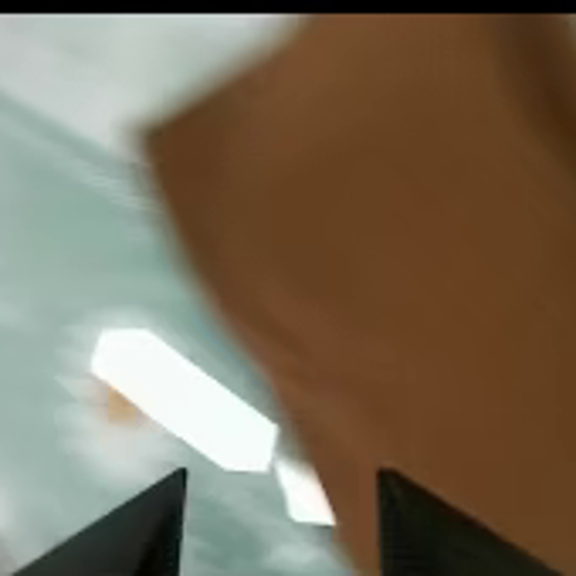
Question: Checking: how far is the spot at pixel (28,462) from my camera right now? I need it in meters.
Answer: 0.583 m

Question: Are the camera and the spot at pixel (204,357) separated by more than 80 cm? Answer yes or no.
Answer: no

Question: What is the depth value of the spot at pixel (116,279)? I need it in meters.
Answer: 0.502 m

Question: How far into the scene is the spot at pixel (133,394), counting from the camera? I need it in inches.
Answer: 19.8 in

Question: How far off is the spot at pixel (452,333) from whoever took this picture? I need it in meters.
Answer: 0.351 m

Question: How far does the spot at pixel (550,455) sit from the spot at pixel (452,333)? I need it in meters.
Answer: 0.067 m

